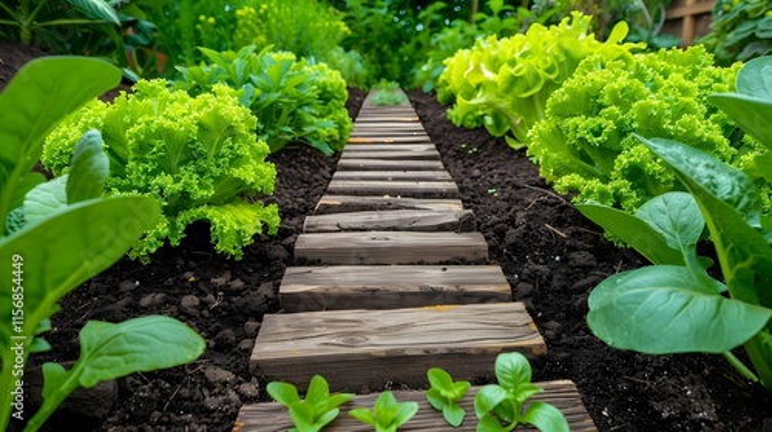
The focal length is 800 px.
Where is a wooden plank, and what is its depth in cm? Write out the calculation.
Position in the image: (392, 343)
Edge pixels: (253, 352), (538, 334)
Size in pixels = sqrt((538 - 253)**2 + (352 - 334)**2) = 286 px
Actual size ~ 34.4 cm
Depth = focal length * actual size / size in pixels = 800 * 34.4 / 286 = 96.2 cm
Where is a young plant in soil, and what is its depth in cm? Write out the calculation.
Position in the image: (446, 395)
Edge pixels: (434, 367), (459, 425)
Size in pixels = sqrt((459 - 434)**2 + (425 - 367)**2) = 63 px
Actual size ~ 6.7 cm
Depth = focal length * actual size / size in pixels = 800 * 6.7 / 63 = 85.1 cm
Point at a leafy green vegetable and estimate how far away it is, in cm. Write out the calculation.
Position in the image: (181, 161)
Edge pixels: (76, 114), (277, 210)
Size in pixels = sqrt((277 - 76)**2 + (210 - 114)**2) = 223 px
Actual size ~ 32.1 cm
Depth = focal length * actual size / size in pixels = 800 * 32.1 / 223 = 115.2 cm
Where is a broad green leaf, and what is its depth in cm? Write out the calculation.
Position in the image: (133, 347)
Edge pixels: (70, 371), (199, 337)
Size in pixels = sqrt((199 - 70)**2 + (371 - 337)**2) = 133 px
Actual size ~ 12.1 cm
Depth = focal length * actual size / size in pixels = 800 * 12.1 / 133 = 72.8 cm
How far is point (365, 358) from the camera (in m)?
0.949
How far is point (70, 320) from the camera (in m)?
1.012
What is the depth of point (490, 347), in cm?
95.7
